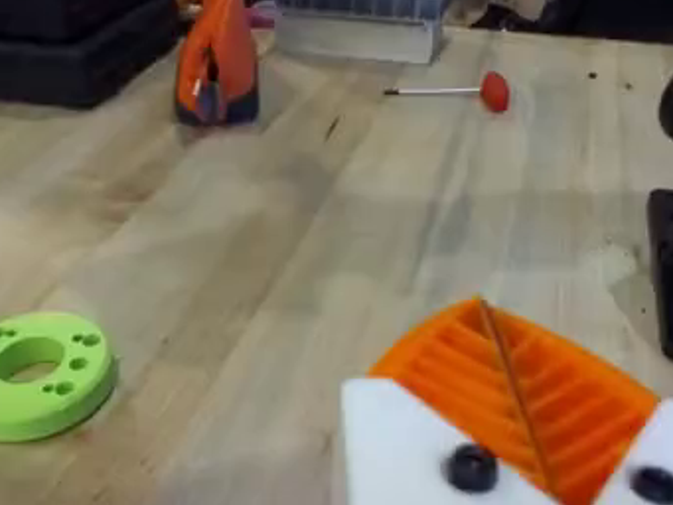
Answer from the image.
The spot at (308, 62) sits 84.0cm from the camera.
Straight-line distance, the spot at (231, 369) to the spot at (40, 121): 41.7cm.
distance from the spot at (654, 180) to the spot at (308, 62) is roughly 40.6cm
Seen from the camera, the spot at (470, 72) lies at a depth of 81.4cm.
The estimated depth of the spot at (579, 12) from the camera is 171.2cm.
